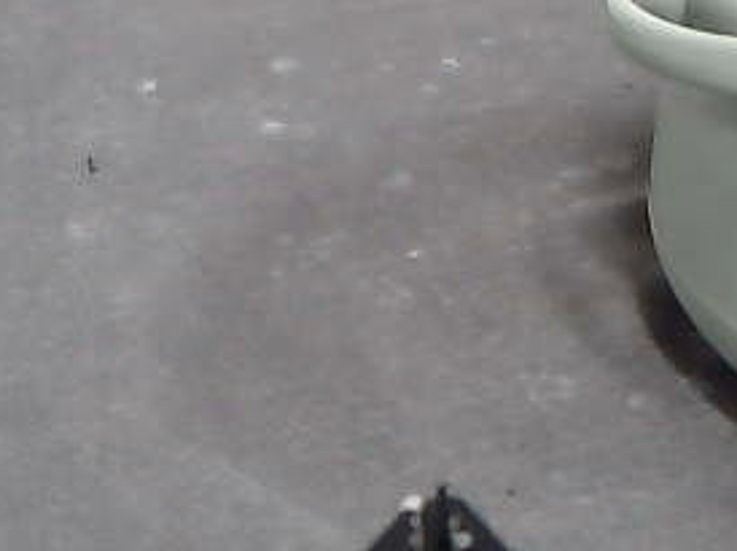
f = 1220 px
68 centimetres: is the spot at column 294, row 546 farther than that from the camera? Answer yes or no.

no

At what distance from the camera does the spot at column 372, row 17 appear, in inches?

25.1 inches

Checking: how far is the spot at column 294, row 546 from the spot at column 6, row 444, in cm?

9.5 centimetres

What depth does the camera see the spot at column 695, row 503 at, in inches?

12.0 inches

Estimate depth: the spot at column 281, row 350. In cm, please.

37.8 centimetres

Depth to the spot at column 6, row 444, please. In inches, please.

13.7 inches

